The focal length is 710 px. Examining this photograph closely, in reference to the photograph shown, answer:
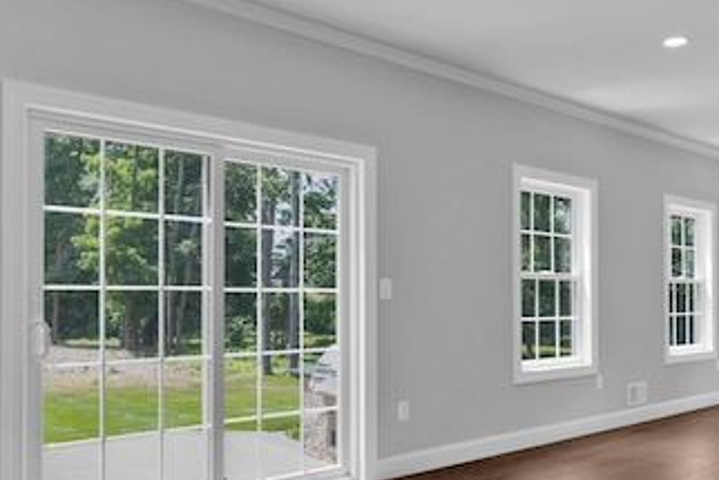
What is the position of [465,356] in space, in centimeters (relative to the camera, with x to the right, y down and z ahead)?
(74, 80, 481)

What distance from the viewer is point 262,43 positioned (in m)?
4.12

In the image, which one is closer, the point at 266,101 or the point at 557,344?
the point at 266,101

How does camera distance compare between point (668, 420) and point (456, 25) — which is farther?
point (668, 420)

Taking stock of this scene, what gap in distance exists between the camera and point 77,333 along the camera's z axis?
3.58m

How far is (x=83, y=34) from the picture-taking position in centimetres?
361

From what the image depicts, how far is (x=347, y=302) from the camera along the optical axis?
14.6 feet

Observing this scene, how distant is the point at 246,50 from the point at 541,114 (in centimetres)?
246

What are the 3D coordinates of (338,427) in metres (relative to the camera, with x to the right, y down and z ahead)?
(-0.12, 1.17, 4.40)

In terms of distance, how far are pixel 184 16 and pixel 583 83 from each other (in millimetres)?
2792

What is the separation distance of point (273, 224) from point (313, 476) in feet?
5.02

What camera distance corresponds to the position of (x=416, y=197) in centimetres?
468

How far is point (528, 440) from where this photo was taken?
5.12m

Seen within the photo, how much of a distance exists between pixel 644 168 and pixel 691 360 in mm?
1968

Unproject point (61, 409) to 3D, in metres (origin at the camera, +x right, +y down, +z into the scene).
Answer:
(-1.35, 0.80, 3.53)

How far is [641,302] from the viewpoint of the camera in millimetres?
6060

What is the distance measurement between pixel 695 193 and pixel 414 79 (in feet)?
12.0

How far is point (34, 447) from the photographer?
11.2 ft

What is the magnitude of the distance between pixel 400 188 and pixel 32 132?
2030 millimetres

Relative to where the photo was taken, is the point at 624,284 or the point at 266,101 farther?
the point at 624,284

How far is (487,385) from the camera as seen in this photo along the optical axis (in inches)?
194
